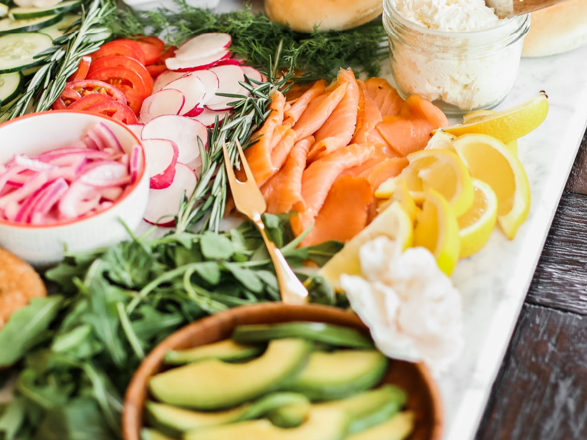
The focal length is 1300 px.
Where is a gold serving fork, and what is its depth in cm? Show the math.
Location: (254, 212)
Opposite edges: (223, 143), (298, 302)
Apparent size = √((298 - 223)² + (302 - 143)²) = 176 px
Actual size ≈ 10.4 cm
Depth = focal length · actual size / apparent size = 1300 · 10.4 / 176 = 76.8 cm
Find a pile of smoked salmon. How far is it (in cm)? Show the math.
Location: (337, 151)
Opposite edges: (266, 202), (419, 96)
Apparent size = √((419 - 266)² + (202 - 96)²) = 186 px
Actual size ≈ 11.6 cm
Depth = focal length · actual size / apparent size = 1300 · 11.6 / 186 = 81.1 cm
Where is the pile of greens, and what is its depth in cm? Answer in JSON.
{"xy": [95, 341], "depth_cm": 67.9}
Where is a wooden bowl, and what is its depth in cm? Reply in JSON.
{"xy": [275, 315], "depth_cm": 68.2}
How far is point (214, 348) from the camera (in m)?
0.674
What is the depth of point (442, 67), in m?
0.819
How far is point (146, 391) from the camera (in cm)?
65.8
